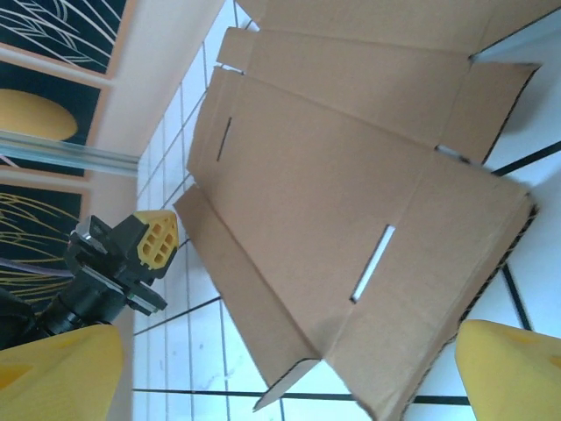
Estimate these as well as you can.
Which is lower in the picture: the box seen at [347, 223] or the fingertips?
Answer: The fingertips
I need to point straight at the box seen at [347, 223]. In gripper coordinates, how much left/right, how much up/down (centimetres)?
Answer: Right by 4.5 cm, then down by 4.3 cm
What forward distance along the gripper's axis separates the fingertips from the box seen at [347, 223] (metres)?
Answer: Roughly 0.149 m
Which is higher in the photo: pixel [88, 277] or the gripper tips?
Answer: Pixel [88, 277]
